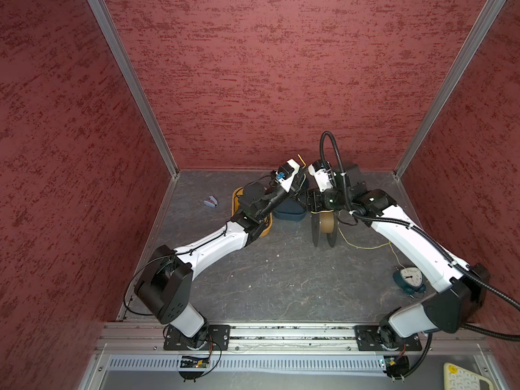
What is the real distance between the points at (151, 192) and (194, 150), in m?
0.286
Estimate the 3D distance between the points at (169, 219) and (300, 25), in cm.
91.4
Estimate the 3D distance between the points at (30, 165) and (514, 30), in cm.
130.3
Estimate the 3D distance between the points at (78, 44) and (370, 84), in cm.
95.9
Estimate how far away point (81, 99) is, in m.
0.679
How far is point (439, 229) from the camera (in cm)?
97.3
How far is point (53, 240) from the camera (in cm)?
59.6
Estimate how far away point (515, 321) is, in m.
0.660
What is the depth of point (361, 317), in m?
0.805
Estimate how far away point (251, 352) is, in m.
0.738
